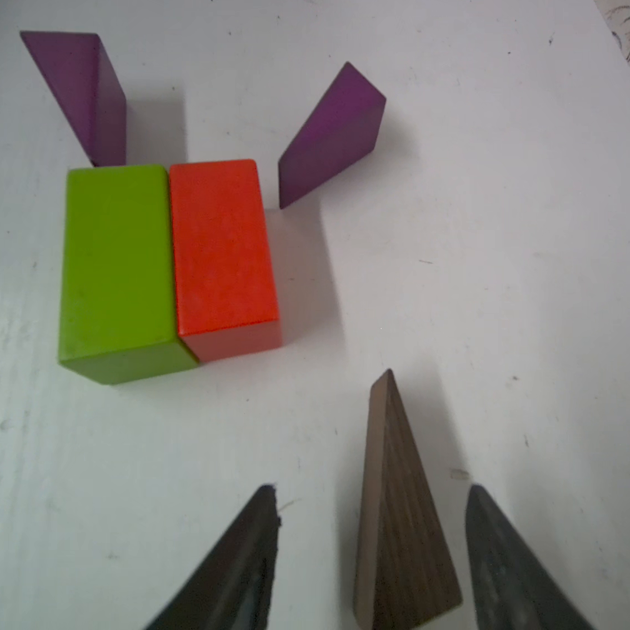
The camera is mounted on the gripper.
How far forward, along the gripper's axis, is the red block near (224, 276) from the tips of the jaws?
1.7 in

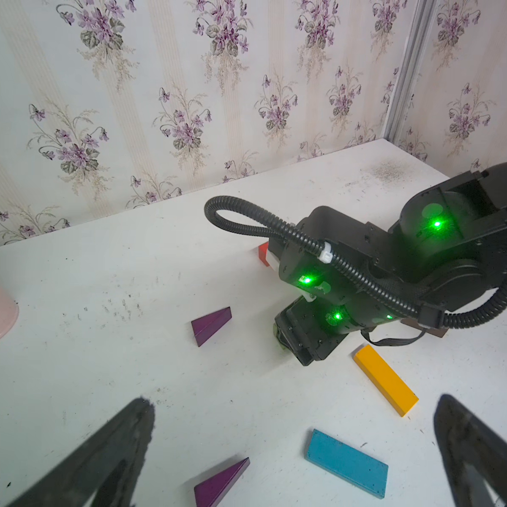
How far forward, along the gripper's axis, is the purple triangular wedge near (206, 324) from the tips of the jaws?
10.1 in

